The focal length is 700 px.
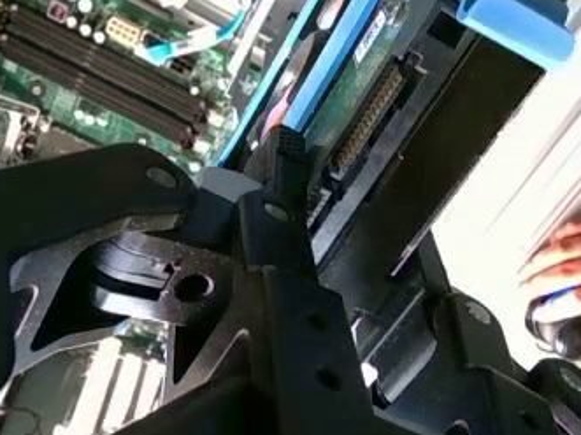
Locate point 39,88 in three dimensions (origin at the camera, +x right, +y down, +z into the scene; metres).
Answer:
(-0.164, -0.084, 0.457)

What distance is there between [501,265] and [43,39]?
0.365 m

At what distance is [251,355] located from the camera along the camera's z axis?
88 mm

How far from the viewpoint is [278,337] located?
0.085m

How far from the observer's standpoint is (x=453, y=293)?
138 millimetres

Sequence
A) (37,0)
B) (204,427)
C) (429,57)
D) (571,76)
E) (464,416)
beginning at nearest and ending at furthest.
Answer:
1. (204,427)
2. (464,416)
3. (429,57)
4. (37,0)
5. (571,76)

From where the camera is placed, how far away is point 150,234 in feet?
0.354

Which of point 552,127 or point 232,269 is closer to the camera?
point 232,269

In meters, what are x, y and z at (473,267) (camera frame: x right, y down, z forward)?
(0.142, 0.039, 0.538)

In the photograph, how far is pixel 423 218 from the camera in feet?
0.460

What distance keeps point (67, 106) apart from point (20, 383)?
7.23 inches

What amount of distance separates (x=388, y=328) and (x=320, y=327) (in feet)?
0.176

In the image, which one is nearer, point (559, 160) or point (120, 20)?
point (120, 20)

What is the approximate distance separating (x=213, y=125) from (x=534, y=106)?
0.219m

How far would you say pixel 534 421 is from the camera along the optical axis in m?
0.095

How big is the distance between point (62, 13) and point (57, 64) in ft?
0.106

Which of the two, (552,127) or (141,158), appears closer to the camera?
(141,158)

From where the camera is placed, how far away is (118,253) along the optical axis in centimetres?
10.5

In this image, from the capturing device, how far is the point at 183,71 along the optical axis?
1.448 feet

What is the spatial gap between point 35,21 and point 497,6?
37.8cm

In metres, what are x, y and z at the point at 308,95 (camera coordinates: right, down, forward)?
(0.004, -0.029, 0.165)

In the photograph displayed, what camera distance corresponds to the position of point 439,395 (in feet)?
0.372

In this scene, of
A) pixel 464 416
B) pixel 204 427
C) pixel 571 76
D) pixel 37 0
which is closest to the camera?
pixel 204 427
